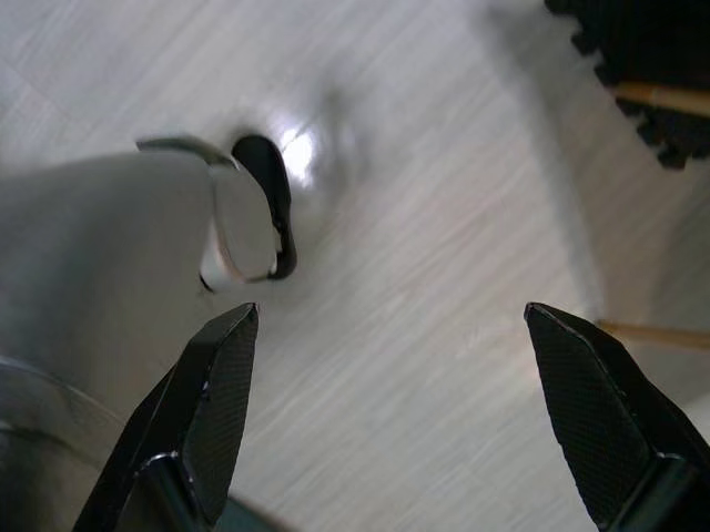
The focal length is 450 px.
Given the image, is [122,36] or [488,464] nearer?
[122,36]

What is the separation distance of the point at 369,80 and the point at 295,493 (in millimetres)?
660

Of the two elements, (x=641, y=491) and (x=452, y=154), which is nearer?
(x=641, y=491)

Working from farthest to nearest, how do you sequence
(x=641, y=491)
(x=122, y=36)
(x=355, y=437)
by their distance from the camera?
1. (x=355, y=437)
2. (x=122, y=36)
3. (x=641, y=491)

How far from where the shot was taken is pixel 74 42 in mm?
516

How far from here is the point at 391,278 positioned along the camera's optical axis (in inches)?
25.59

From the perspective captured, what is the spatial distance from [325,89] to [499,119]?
0.755ft

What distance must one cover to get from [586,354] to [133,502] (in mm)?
79

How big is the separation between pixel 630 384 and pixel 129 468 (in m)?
0.081

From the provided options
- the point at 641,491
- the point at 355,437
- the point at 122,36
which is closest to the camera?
the point at 641,491

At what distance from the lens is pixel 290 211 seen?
0.598m

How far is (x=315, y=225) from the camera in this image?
61.0 cm

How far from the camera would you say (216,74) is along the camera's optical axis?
54.2 centimetres

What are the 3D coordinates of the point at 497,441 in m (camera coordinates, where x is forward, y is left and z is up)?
(0.789, -0.250, -0.315)

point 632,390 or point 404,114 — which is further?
point 404,114

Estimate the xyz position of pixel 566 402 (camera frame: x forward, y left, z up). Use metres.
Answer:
(0.093, -0.044, -0.029)

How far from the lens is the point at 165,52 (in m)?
0.529

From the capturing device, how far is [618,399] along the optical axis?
0.074m

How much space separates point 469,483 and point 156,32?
0.850 m

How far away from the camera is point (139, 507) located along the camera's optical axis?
2.47 inches

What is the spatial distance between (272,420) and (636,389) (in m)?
0.691

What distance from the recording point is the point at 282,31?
0.533 meters

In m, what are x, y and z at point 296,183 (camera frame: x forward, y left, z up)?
(0.590, 0.077, 0.104)
